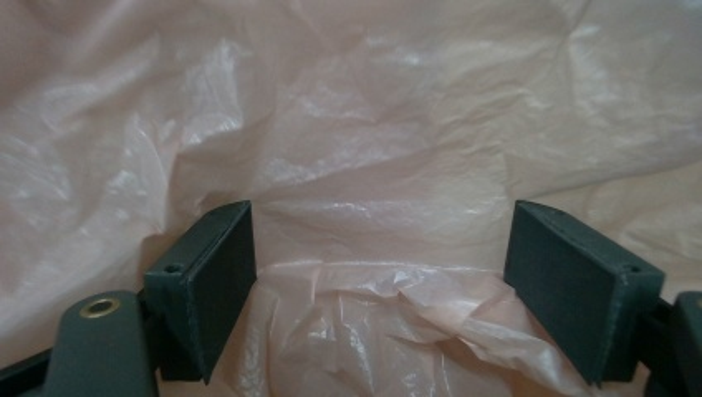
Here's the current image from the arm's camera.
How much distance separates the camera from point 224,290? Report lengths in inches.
3.2 inches
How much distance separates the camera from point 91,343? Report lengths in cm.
5.4 centimeters
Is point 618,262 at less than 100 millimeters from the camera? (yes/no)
yes
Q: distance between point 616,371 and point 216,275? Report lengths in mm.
82 millimeters
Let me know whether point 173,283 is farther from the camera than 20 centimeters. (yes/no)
no
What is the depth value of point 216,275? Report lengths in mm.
77 millimeters
